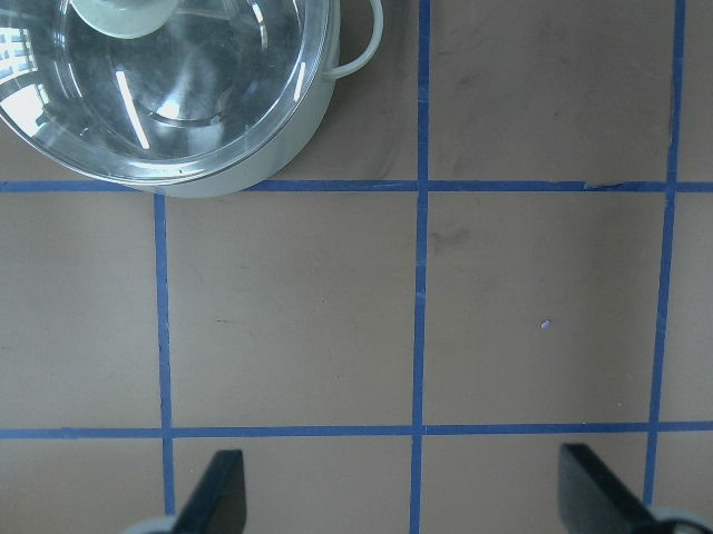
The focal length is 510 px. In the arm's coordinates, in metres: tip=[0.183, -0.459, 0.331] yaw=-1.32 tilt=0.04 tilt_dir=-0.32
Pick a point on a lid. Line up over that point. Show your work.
Lid: pixel (70, 89)
Where the gripper would land: (365, 307)
Error right in the image ≈ -0.217 m
Error up in the image ≈ 0.177 m
Image right, in the arm's axes = (cos(yaw), sin(yaw)) = (cos(-1.32), sin(-1.32)) = (0.248, -0.969)
Image up, in the arm's axes = (-sin(yaw), cos(yaw)) = (0.969, 0.248)
Move = error right × image right + error up × image up = -0.217 × (0.248, -0.969) + 0.177 × (0.969, 0.248) = (0.118, 0.254) m
New position = tip + move = (0.183, -0.459) + (0.118, 0.254) = (0.301, -0.205) m
Length of the move = √(0.118² + 0.254²) = 0.280 m
Lined up before moving (within 0.02 m)? 0.280 ≥ 0.02, so no
